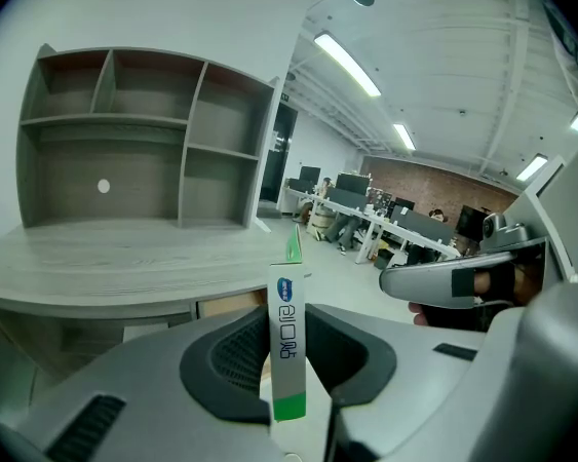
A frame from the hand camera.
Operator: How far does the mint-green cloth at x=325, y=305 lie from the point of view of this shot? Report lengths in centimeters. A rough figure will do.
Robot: Not found.
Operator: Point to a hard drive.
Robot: Not in frame.
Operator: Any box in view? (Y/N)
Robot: Y.
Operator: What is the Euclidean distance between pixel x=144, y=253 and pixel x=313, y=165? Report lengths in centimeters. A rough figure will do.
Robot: 420
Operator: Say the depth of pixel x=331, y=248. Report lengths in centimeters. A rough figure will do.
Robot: 262
